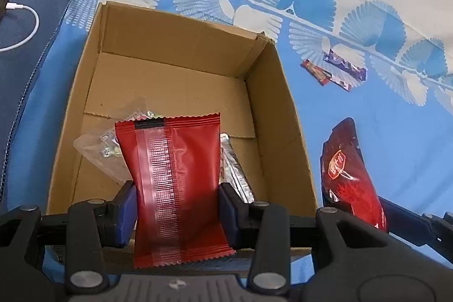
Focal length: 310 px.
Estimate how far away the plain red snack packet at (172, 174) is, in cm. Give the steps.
Physical span ≈ 7.4 cm
Opposite edges: (167, 117), (182, 262)
Apparent span = sqrt((182 - 167)^2 + (262 - 117)^2) = 146 px
Depth = focal length * physical span / apparent span = 310 * 7.4 / 146 = 15.7 cm
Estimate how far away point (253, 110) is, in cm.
50.5
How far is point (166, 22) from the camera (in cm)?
46.5
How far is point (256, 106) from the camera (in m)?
0.500
